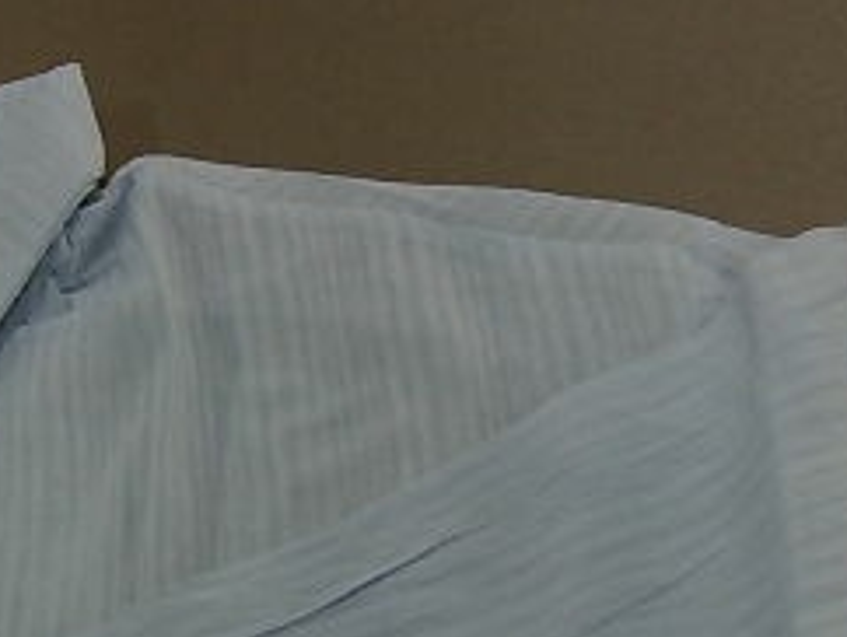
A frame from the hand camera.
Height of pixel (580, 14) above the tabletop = 0.0 centimetres
